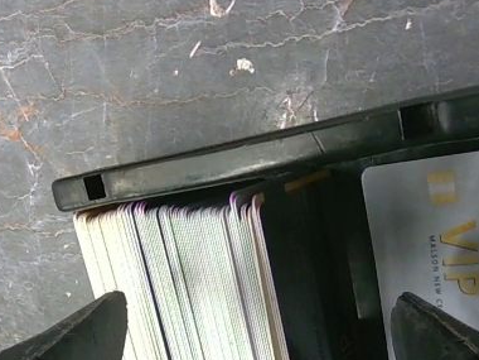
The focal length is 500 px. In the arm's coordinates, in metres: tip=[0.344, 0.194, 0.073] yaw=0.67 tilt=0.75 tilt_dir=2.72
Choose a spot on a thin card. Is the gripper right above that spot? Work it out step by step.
Thin card: at (451, 217)
Spot straight below the gripper: (262, 297)
Gap right in the image ≈ 0.052 m
Gap up in the image ≈ 0.020 m
Image right, in the arm's axes = (cos(yaw), sin(yaw)) = (cos(0.67), sin(0.67)) = (0.784, 0.621)
Image up, in the arm's axes = (-sin(yaw), cos(yaw)) = (-0.621, 0.784)
Move = gap right × image right + gap up × image up = 0.052 × (0.784, 0.621) + 0.020 × (-0.621, 0.784) = (0.028, 0.048) m
Target = tip + move = (0.344, 0.194) + (0.028, 0.048) = (0.372, 0.242) m
Length of the move = √(0.028² + 0.048²) = 0.056 m
Lined up (within 0.02 m)? 0.056 ≥ 0.02, so no
